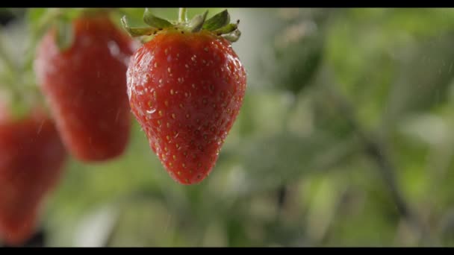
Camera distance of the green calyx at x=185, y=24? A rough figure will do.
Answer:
26 centimeters
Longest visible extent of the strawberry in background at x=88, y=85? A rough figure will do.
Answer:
5 centimeters
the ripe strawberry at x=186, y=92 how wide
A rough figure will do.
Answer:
3 centimeters
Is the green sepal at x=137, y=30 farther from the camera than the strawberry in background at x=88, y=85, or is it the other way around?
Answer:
the strawberry in background
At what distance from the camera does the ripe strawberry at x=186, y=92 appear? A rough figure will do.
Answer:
25 centimeters
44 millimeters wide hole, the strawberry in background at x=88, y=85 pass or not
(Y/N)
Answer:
Y
